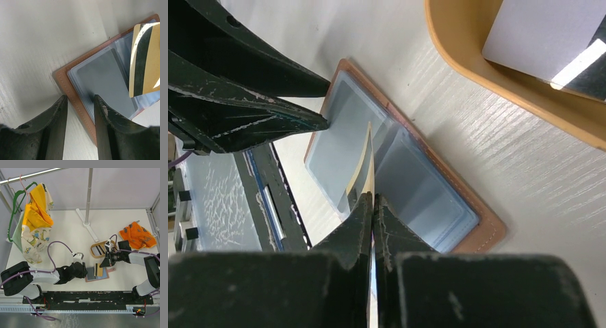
**Find how much deeper point <183, 50> is than point <579, 236> in this image.**
Roughly 63 millimetres

**Say which is more distant from the camera: point <177, 85> or the oval light-wood tray at pixel <471, 68>.**
Point <177, 85>

**I need to know if point <377, 86> is closer than 430 millimetres to the camera.**
Yes

**Need to know if point <444, 220> is further from the camera than point <533, 175>.**
Yes

